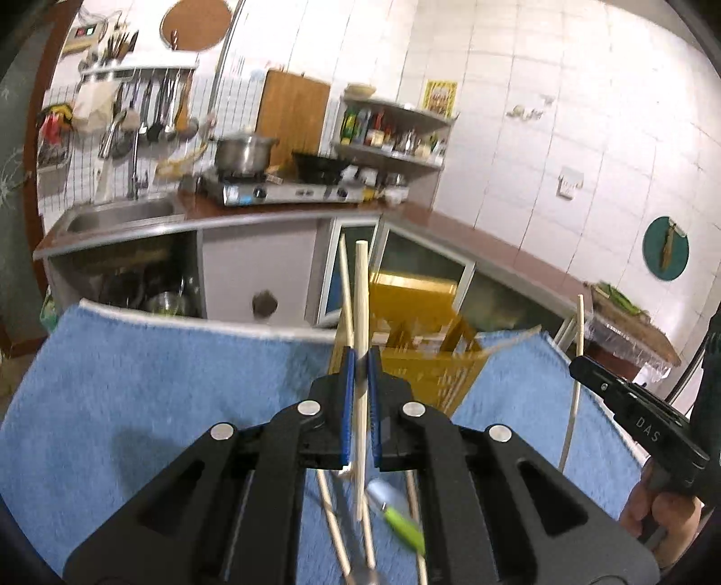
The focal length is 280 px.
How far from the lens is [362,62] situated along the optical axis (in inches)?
56.17

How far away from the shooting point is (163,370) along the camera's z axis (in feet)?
0.94

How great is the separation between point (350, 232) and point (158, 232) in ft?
2.82

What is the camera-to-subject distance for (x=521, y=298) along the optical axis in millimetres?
1022

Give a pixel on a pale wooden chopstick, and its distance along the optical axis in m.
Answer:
(360, 315), 0.125 m

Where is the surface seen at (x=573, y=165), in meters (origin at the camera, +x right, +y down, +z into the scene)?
(1.181, -0.673, 1.093)

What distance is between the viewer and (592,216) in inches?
42.82

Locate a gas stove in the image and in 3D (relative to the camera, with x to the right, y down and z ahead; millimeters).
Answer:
(288,189), at (-287, -393, 1047)

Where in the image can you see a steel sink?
(121, 213)

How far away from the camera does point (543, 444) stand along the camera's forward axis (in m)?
0.30

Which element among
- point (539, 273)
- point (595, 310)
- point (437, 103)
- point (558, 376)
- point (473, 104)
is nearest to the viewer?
point (558, 376)

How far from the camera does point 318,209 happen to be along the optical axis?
112.5 centimetres

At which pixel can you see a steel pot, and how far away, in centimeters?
(243,152), 94.3 centimeters

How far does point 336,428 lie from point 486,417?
36.5 centimetres

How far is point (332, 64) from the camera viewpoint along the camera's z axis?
51.64 inches

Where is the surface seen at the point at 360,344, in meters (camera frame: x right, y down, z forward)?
(0.000, 0.026, 0.122)

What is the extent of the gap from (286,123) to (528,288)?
4.832 feet

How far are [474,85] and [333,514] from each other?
2.07 meters

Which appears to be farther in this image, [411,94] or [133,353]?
[411,94]

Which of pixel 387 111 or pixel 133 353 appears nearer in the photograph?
pixel 133 353

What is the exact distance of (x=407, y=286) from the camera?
0.966 feet

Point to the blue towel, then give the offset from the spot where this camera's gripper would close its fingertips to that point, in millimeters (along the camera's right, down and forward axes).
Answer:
(157, 383), offset (-254, 86, 136)

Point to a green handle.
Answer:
[403,527]
